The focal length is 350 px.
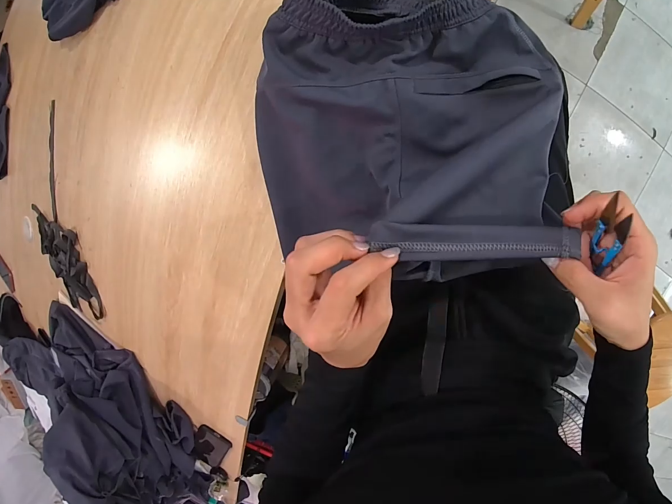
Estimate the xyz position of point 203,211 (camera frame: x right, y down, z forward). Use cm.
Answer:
(-17.3, -5.3, 42.1)

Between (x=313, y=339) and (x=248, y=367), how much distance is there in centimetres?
30.4

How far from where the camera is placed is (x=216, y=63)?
0.348 meters

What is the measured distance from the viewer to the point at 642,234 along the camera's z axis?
18.5 cm

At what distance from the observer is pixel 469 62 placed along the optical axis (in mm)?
276

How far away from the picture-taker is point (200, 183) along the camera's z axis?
1.340ft

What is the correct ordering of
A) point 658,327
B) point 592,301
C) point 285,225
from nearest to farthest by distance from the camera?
point 592,301
point 285,225
point 658,327

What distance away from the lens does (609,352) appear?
24.8 cm

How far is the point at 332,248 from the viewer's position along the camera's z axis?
23.9 centimetres

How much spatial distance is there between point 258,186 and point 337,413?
0.272m

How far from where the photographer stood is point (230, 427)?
588 millimetres

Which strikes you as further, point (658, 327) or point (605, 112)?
point (605, 112)

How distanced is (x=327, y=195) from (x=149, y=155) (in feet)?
0.887

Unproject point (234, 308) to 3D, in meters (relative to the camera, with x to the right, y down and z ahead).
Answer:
(-0.144, 0.075, 0.465)

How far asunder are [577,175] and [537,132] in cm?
97.6

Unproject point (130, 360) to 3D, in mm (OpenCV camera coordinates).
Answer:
(-429, 203, 586)

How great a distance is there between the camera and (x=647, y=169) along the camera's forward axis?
85.0 cm

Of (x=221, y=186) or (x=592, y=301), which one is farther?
(x=221, y=186)

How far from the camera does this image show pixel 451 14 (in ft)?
0.804

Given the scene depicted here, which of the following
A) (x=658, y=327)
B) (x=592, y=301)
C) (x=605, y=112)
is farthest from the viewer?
(x=605, y=112)

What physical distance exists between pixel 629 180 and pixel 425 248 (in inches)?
46.76

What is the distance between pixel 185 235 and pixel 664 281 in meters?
1.664

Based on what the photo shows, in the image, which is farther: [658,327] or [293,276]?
[658,327]
